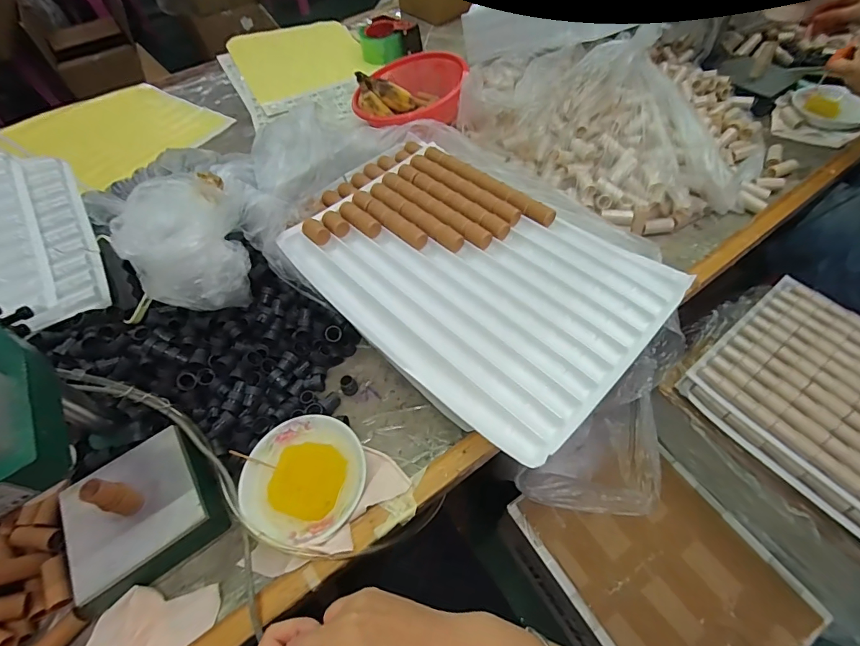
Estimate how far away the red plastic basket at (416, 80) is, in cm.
82.1
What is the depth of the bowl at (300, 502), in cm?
45.1
